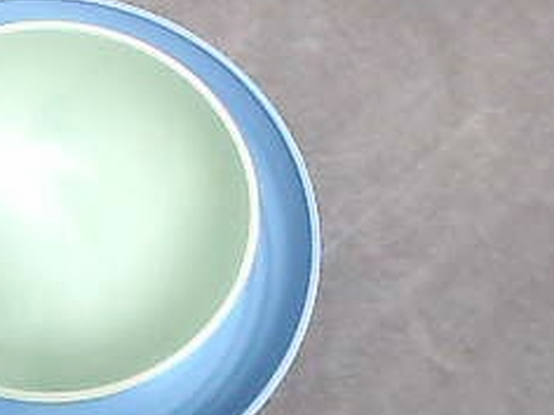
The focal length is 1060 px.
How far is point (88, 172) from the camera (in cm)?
40.3
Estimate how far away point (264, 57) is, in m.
0.443
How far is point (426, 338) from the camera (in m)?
0.402
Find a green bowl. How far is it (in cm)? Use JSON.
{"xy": [45, 188], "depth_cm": 40.4}
